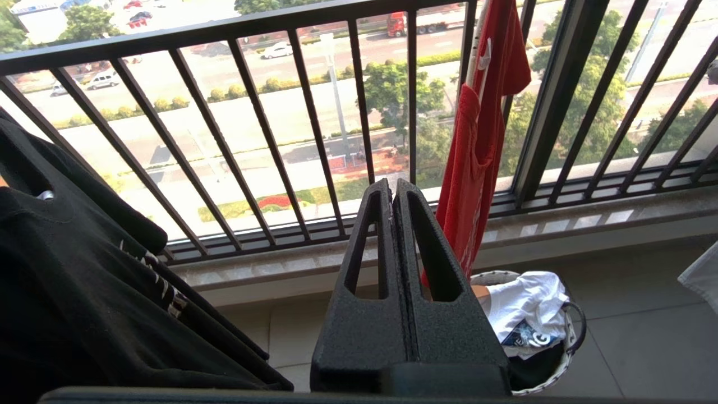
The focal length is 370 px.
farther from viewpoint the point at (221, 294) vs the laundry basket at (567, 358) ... The point at (221, 294)
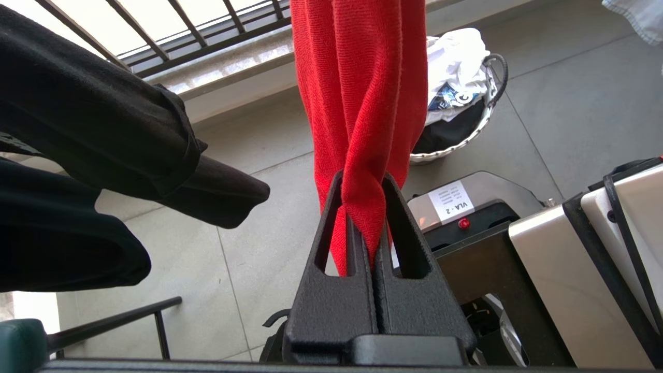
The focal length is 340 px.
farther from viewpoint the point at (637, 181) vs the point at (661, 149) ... The point at (661, 149)
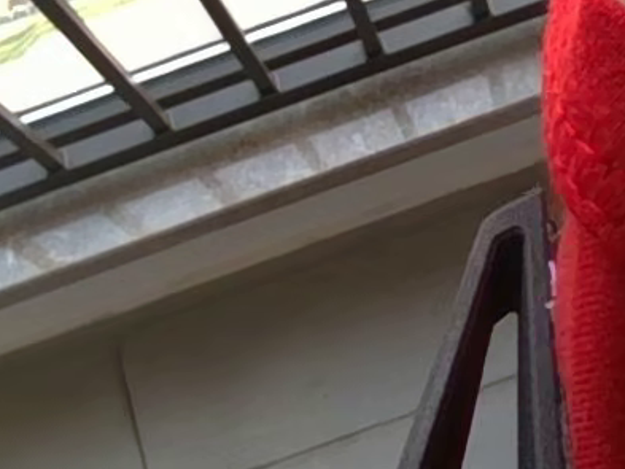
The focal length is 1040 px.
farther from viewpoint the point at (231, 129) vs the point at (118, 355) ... The point at (118, 355)
